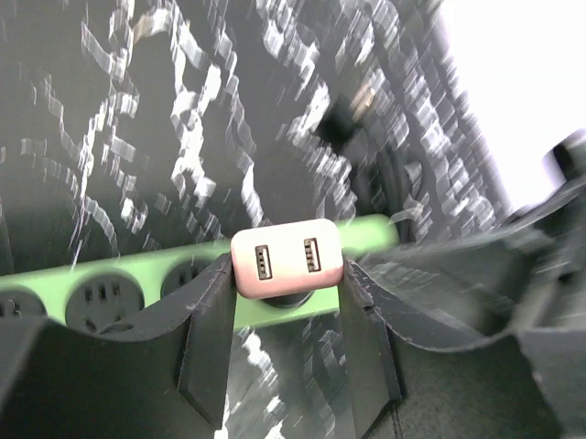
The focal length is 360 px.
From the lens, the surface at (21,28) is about 24 centimetres away.
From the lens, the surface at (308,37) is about 37 centimetres away.
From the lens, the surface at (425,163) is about 40 centimetres away.
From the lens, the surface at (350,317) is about 12 centimetres away.
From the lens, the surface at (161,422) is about 7 centimetres away.
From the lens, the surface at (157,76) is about 28 centimetres away.
